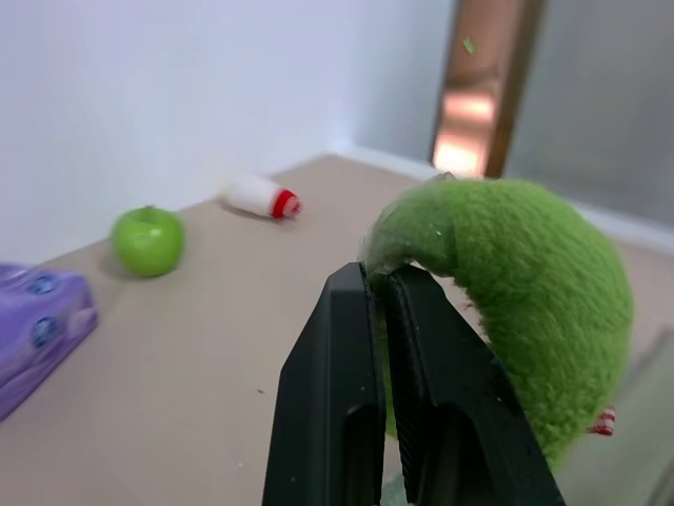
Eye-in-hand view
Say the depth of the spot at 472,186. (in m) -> 0.085 m.
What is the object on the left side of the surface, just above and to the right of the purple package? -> a green apple
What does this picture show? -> A black gripper holds a fuzzy green item above a beige surface, with a green apple, a purple package and a white bottle-like object with a red end near the wall.
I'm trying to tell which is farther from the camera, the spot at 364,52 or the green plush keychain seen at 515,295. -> The spot at 364,52.
